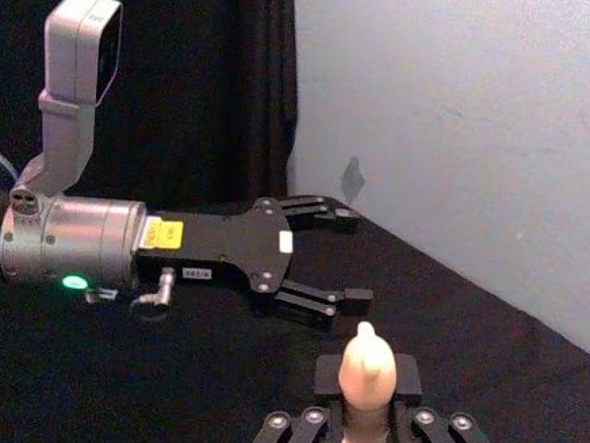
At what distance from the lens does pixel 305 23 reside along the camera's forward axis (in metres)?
0.89

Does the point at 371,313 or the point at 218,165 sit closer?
the point at 371,313

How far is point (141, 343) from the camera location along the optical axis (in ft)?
1.63

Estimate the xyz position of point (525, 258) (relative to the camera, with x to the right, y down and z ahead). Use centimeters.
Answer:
(23.4, 3.7, 52.4)

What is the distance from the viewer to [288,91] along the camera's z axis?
3.111ft

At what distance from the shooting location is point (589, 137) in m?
0.44

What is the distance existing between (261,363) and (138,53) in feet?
2.08

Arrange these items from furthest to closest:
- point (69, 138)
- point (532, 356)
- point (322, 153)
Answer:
point (322, 153) > point (532, 356) > point (69, 138)

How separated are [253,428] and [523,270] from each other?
0.31 metres

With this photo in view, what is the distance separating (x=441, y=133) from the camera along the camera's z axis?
616mm

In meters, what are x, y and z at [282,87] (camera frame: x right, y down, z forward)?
(-0.022, -0.239, 0.946)

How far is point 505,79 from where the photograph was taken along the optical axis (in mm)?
515

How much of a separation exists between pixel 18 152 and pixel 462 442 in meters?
0.91

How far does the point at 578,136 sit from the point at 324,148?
0.49 meters

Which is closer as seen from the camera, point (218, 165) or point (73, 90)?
point (73, 90)

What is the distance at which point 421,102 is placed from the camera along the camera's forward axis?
0.64 meters

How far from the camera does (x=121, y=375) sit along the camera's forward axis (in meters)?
0.45

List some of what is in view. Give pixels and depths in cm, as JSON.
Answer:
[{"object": "handle", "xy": [366, 381], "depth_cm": 13.9}]
